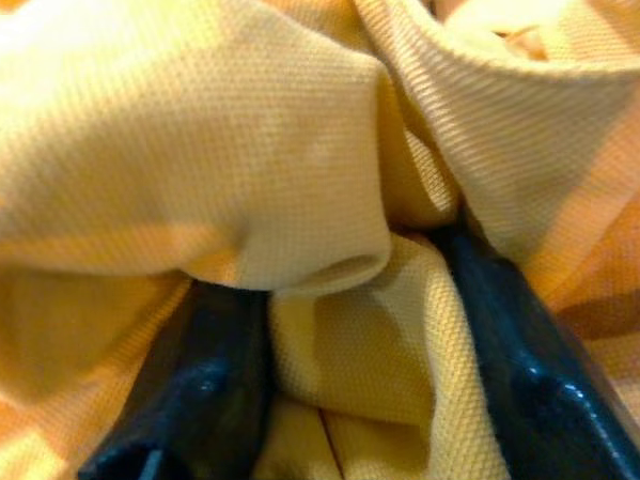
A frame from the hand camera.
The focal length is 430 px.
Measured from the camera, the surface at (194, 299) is 6.8 centimetres away.
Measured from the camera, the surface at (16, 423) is 8.2 centimetres away.
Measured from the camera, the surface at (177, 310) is 6.7 centimetres away.
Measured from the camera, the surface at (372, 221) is 6.4 centimetres away.
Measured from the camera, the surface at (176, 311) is 6.7 centimetres away.
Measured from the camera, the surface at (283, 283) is 6.5 centimetres away.
